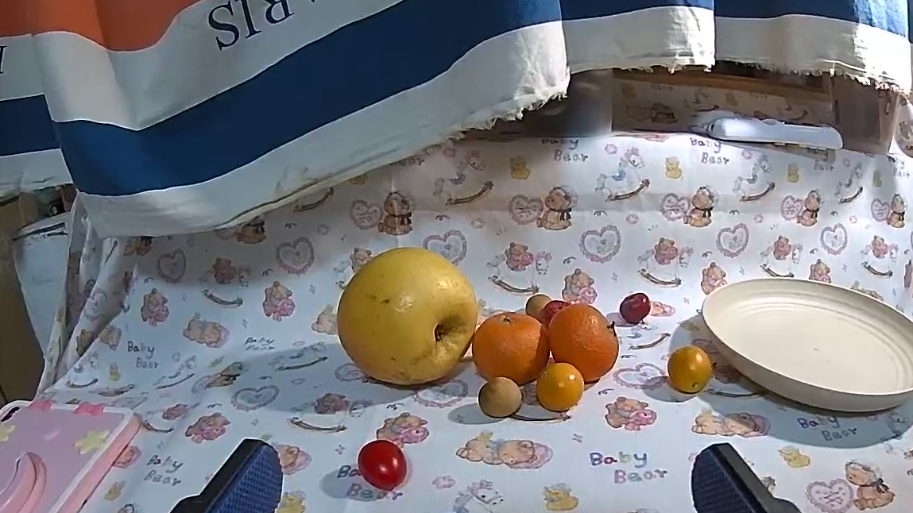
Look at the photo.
Query: Estimate the lone red cherry tomato's real width, not how big it looks in the image.
Result: 0.026 m.
Query: Looking at this photo, what's the depth of the lone red cherry tomato?
Result: 0.222 m.
Query: I want to know how far the yellow apple is from the camera.
Result: 0.275 m.
